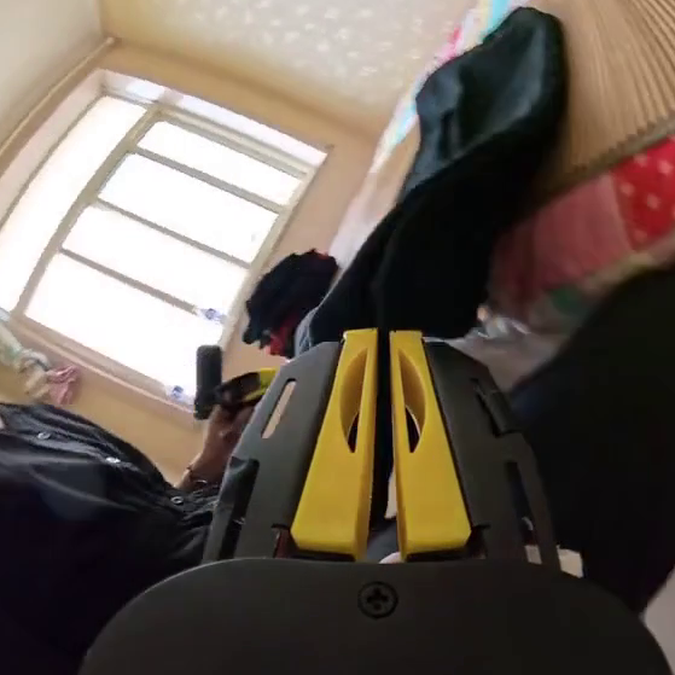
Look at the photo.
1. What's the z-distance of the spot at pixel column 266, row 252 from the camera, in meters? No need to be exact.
about 1.9 m
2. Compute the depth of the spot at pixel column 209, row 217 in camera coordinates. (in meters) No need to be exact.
about 2.1 m
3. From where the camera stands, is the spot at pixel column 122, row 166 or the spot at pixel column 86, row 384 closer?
the spot at pixel column 86, row 384
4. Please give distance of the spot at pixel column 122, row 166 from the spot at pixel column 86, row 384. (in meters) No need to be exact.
about 1.5 m
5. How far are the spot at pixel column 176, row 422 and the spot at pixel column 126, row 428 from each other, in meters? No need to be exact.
about 0.3 m
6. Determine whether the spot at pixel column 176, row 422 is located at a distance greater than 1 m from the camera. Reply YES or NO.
YES
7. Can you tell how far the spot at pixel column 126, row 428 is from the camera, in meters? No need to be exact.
about 1.6 m
